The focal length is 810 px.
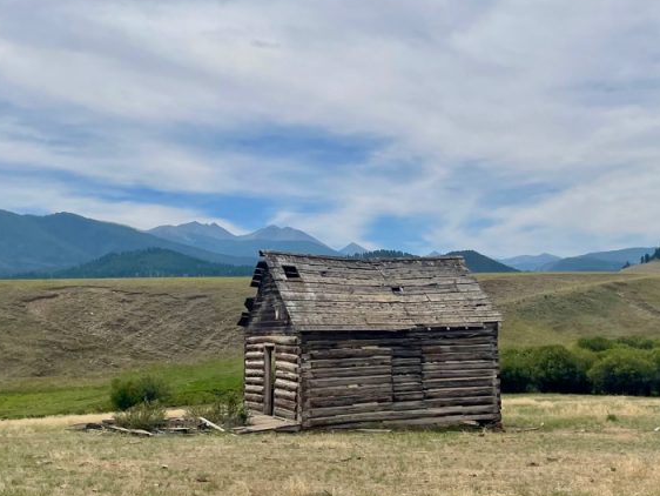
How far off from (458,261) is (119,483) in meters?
20.5

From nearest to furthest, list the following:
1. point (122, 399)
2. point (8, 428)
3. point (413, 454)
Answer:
point (413, 454), point (8, 428), point (122, 399)

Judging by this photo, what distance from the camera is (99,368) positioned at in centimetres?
6751

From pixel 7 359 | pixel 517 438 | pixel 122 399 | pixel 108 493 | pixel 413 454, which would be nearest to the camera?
pixel 108 493

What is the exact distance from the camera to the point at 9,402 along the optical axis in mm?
48937

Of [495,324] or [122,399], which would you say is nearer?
[495,324]

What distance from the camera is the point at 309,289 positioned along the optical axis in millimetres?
29544

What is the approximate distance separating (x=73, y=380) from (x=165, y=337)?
17.3m

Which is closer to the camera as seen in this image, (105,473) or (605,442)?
(105,473)

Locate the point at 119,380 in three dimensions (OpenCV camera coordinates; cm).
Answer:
(-1076, 685, 4313)

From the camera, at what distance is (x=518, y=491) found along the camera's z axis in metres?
14.7

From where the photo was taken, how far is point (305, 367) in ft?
91.3

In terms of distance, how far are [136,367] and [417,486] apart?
56.4 m

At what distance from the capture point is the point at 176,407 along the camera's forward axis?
133 ft

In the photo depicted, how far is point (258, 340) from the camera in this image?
3219 centimetres

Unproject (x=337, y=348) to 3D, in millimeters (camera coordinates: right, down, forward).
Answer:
(306, 3526, 28316)

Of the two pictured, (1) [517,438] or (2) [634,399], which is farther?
(2) [634,399]

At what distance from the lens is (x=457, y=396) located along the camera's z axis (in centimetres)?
2973

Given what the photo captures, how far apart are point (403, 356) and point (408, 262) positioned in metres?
5.57

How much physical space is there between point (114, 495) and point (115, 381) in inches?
1123

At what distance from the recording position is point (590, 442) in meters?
24.1

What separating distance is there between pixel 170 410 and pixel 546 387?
84.4ft

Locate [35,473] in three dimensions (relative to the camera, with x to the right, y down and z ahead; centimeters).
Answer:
(-606, 469, 1759)
